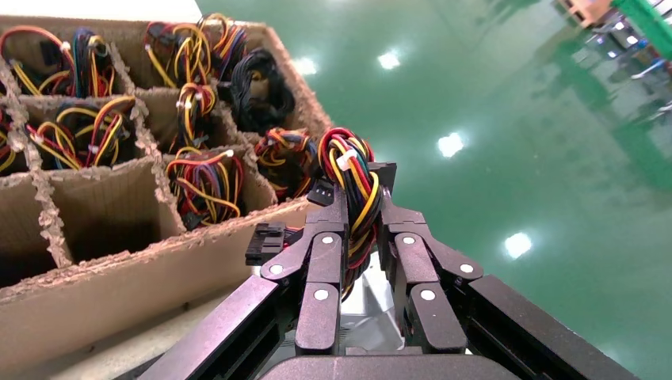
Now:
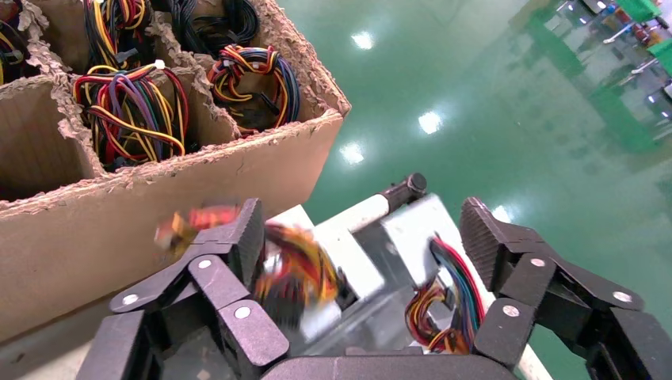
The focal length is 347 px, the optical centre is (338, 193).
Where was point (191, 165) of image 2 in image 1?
[242, 228]
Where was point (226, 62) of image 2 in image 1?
[270, 141]
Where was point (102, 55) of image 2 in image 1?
[185, 141]
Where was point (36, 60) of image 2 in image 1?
[142, 143]
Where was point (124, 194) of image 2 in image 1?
[197, 248]
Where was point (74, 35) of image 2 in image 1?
[161, 115]
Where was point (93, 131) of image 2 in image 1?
[176, 196]
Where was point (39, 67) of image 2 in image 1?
[144, 150]
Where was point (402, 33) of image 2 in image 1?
[429, 60]
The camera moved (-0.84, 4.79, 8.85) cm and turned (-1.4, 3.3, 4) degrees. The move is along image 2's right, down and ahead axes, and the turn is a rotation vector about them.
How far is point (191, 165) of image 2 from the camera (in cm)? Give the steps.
In image 1: (242, 228)
Lens distortion: small
Corrected for the turn = (242, 228) rotated by (1.4, -3.3, -4) degrees = (223, 227)
Disparity in y = 227 - 165 = 62 px
Pixels from centre = 227 - 193 = 34 px
Depth = (focal length * move down - pixels from centre * move ahead) / disparity = (347 * 4.79 - 34 * 8.85) / 62 = (1662.13 - 300.9) / 62 = 1361.23 / 62 = 22.0 cm
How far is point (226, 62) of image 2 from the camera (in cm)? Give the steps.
In image 1: (270, 141)
Lens distortion: small
Corrected for the turn = (270, 141) rotated by (1.4, -3.3, -4) degrees = (245, 137)
Disparity in y = 137 - 62 = 75 px
Pixels from centre = 137 - 193 = -56 px
Depth = (focal length * move down - pixels from centre * move ahead) / disparity = (347 * 4.79 - (-56) * 8.85) / 75 = (1662.13 - (-495.6)) / 75 = 2157.73 / 75 = 28.8 cm
